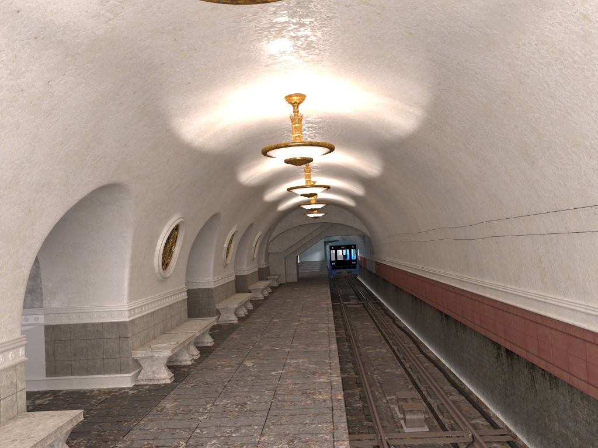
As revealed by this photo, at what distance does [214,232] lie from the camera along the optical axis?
13.4 metres

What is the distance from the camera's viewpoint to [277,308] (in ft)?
54.3

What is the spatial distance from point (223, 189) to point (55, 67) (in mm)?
7334

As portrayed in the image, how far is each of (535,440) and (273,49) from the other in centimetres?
608

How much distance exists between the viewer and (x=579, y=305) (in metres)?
5.29

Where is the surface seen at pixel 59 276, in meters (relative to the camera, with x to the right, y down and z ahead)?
(-3.61, 0.80, 7.82)

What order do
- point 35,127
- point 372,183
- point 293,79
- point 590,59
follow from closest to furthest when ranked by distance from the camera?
point 590,59 < point 35,127 < point 293,79 < point 372,183

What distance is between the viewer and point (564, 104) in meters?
4.11

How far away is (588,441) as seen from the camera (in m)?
5.50

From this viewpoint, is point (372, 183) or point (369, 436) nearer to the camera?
point (369, 436)

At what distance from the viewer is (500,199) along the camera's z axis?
6.69 m

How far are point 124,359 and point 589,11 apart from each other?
7.16 m

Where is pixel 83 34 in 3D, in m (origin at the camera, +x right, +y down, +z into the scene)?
(-1.58, -1.39, 3.80)

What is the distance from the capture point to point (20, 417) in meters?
4.80

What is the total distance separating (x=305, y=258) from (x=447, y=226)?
5417 cm

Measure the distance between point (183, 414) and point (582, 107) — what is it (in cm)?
531

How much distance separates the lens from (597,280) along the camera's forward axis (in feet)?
16.0

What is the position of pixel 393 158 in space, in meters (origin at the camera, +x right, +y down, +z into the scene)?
(1.78, -1.23, 9.77)

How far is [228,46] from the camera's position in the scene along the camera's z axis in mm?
5072

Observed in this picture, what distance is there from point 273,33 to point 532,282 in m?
4.35

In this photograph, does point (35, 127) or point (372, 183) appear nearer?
point (35, 127)

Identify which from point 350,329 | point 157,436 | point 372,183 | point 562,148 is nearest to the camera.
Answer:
point 562,148
